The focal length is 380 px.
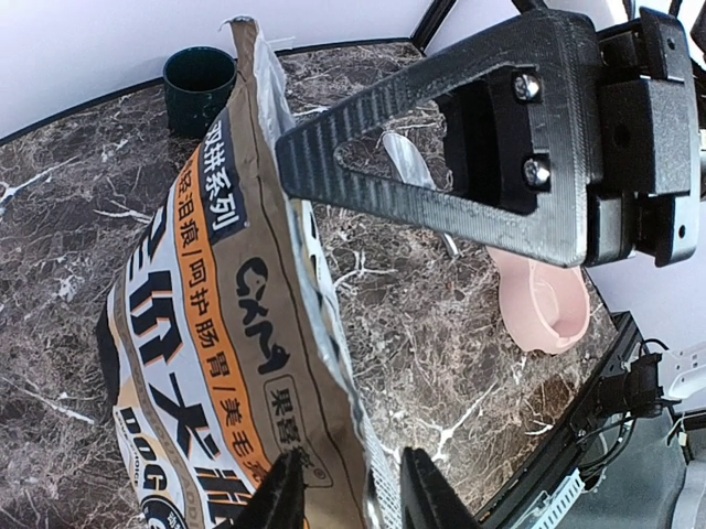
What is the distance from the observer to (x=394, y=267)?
0.461 meters

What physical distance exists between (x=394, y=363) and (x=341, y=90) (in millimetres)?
412

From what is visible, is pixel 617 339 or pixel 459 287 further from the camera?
pixel 617 339

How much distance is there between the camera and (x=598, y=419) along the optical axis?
0.465 metres

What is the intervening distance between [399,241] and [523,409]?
0.282 m

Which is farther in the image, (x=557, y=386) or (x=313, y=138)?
(x=557, y=386)

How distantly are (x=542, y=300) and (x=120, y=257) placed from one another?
0.565 metres

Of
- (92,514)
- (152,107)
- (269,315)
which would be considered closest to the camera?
(269,315)

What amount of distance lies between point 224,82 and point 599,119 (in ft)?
1.486

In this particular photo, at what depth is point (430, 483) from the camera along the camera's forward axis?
71mm

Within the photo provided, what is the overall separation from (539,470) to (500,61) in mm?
528

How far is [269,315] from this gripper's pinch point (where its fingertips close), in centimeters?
5.1

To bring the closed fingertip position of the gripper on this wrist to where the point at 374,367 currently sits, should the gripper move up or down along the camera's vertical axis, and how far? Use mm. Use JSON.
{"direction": "down", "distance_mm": 58}

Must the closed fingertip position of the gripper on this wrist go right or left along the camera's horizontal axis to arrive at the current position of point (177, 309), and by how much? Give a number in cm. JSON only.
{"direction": "left", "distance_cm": 7.1}

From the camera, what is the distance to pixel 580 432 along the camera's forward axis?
44.8 centimetres

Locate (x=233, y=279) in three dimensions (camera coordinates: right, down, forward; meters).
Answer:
(-0.037, 0.005, 0.124)

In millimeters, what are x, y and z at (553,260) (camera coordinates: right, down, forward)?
(52, -1, 84)

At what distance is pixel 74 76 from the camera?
1.231 ft

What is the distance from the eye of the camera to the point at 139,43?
403mm

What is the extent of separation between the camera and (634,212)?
3.07 inches

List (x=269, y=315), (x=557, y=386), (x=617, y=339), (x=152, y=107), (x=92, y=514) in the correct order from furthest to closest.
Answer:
(x=617, y=339) → (x=557, y=386) → (x=152, y=107) → (x=92, y=514) → (x=269, y=315)

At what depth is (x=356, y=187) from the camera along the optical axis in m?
0.091

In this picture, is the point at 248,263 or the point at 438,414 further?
the point at 438,414

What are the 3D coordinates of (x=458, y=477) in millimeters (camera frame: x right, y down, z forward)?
(134, 248, 383)

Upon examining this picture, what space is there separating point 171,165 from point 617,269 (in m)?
0.768

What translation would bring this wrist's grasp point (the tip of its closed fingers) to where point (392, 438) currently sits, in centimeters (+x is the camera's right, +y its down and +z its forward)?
(5.0, 13.3, 28.7)

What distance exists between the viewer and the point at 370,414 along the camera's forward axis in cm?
38.3
